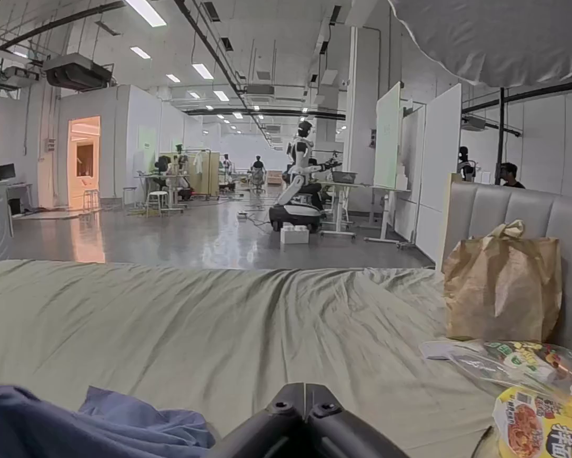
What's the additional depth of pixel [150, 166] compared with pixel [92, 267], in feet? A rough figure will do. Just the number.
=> 20
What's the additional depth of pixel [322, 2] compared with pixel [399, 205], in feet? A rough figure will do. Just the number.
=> 4
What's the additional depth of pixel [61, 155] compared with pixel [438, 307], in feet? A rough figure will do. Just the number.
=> 17
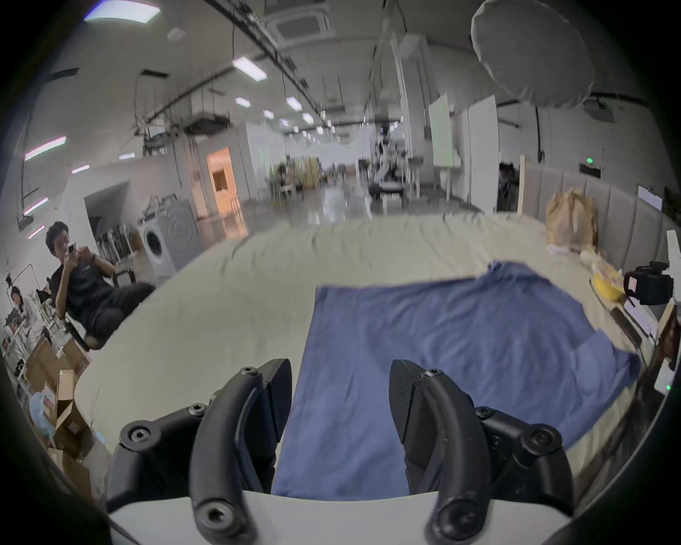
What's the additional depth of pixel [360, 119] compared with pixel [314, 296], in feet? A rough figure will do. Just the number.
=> 17
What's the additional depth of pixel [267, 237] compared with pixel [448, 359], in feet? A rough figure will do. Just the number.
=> 2
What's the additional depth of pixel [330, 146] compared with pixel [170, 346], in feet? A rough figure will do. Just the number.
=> 19
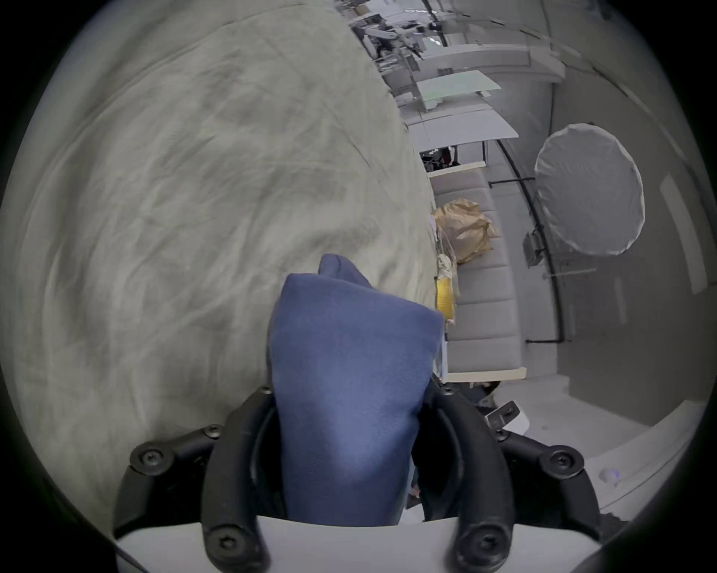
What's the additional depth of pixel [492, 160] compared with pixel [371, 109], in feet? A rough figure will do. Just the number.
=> 21
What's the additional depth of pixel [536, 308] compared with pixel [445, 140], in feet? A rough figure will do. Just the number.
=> 9
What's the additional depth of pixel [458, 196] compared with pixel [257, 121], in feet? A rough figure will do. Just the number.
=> 3
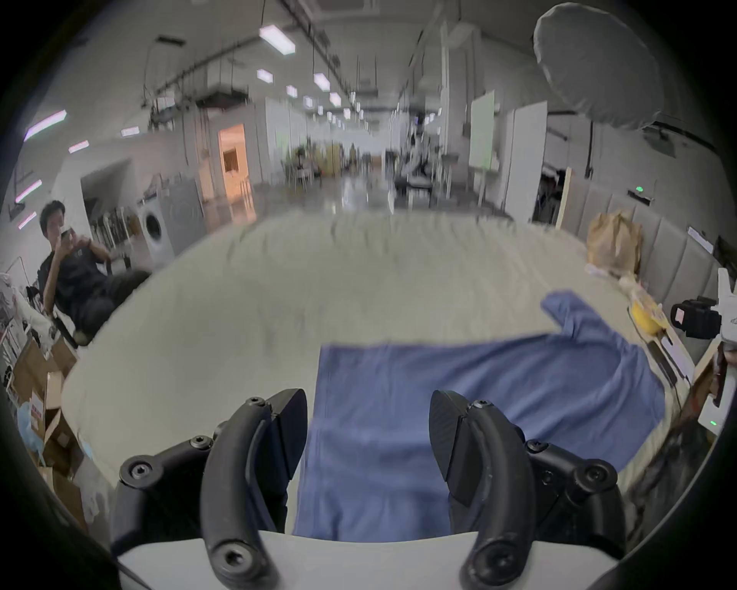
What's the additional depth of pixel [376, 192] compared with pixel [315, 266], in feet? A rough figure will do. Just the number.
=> 12
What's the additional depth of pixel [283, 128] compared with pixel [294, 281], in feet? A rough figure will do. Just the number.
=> 15
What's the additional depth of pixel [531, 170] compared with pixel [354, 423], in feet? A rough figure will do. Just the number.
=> 6
